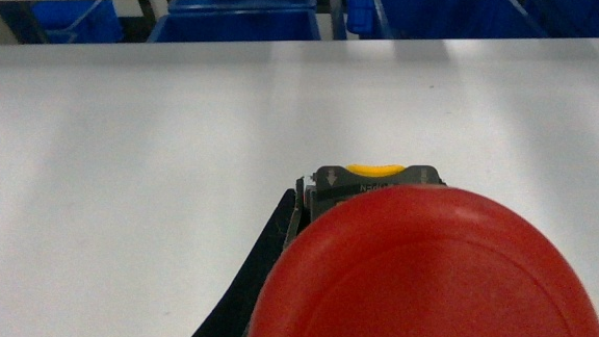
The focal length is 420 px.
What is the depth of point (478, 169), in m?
0.347
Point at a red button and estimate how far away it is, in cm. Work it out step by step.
Pixel: (426, 274)
Endpoints: (272, 268), (571, 268)
Apparent size = 571 - 272 = 299 px
Actual size ≈ 4.6 cm
Depth = focal length * actual size / apparent size = 420 * 4.6 / 299 = 6.5 cm
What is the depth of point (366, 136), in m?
0.367
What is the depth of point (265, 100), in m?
0.395
